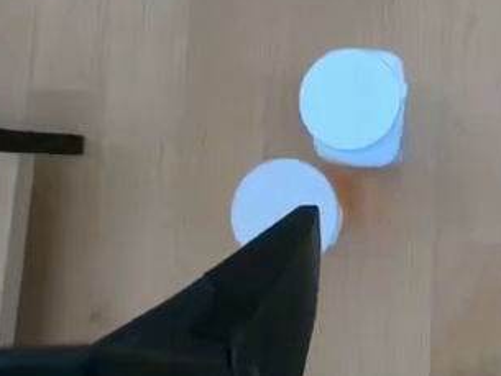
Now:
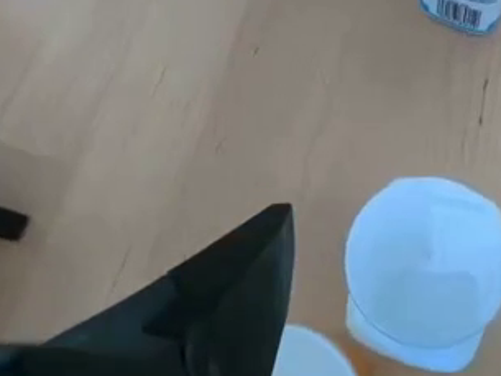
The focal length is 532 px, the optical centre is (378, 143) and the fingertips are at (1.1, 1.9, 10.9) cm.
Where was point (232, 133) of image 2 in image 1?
[209, 44]
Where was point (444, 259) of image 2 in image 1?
[360, 100]
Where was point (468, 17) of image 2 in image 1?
out of view
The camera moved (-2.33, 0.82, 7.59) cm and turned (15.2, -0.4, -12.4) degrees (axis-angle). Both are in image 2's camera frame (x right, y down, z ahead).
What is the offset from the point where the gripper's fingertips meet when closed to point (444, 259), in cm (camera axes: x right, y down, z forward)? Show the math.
In image 1: (360, 100)
Lens distortion: small
With the camera's turn undone = (360, 100) rotated by (-15.2, 0.4, 12.4) degrees = (358, 239)
Parallax in x = 358 − 444 = -86 px
Pixels from centre = 358 − 378 = -20 px
Depth = (focal length × move right − pixels from centre × move ahead) ÷ parallax = (532 × (-2.33) − (-20) × 7.59) ÷ (-86) = (-1239.56 − (-151.8)) ÷ (-86) = -1087.76 ÷ (-86) = 12.6 cm
Right of the camera = (x − centre x) × depth ÷ focal length = (444 − 378) × 12.6 ÷ 532 = 1.6 cm
Down from the camera = (y − centre y) × depth ÷ focal length = (259 − 143) × 12.6 ÷ 532 = 2.7 cm
From the fingertips = (right, down, depth) − fingertips = (1.6, 2.7, 12.6) − (1.1, 1.9, 10.9) = (0.5, 0.8, 1.7) cm
Is that point where the fingertips would close? maybe
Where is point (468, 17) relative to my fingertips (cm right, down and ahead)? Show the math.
In image 1: out of view, so can't triangulate
Depth by eye ≈ 22.2 cm
Right of the camera = (x − centre x) × depth ÷ focal length = (468 − 378) × 22.2 ÷ 532 = 3.8 cm
Down from the camera = (y − centre y) × depth ÷ focal length = (17 − 143) × 22.2 ÷ 532 = -5.3 cm
From the fingertips = (right, down, depth) − fingertips = (3.8, -5.3, 22.2) − (1.1, 1.9, 10.9) = (2.7, -7.2, 11.3) cm
Is that point where the fingertips would close? no
